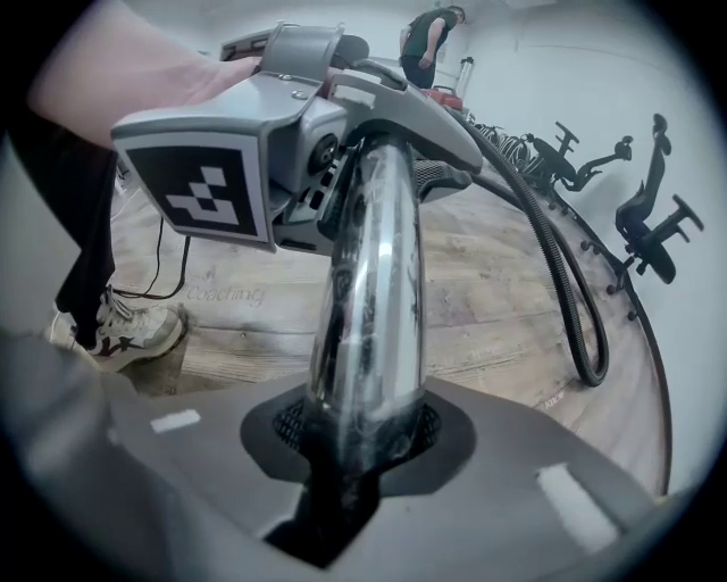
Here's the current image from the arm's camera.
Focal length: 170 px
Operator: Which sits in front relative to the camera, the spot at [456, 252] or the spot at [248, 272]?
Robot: The spot at [248, 272].
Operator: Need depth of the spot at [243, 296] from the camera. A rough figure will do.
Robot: 0.30 meters.
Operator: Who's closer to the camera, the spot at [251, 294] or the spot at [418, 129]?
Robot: The spot at [418, 129].
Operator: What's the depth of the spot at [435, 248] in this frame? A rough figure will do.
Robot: 0.42 meters.
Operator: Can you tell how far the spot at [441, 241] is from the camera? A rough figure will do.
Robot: 0.44 meters.
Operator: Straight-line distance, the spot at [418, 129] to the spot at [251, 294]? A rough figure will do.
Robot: 0.36 meters.
